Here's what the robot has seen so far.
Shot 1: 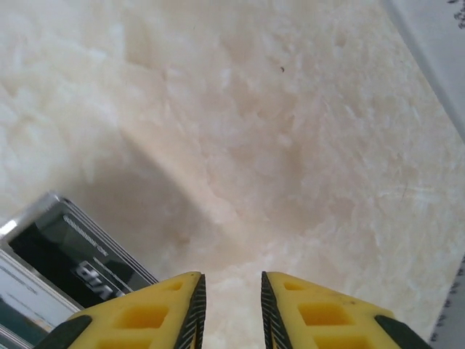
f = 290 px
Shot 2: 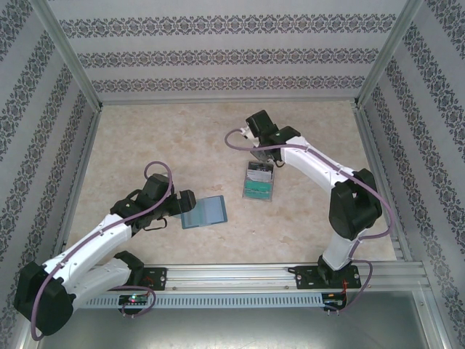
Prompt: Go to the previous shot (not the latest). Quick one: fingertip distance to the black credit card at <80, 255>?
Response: 94 millimetres

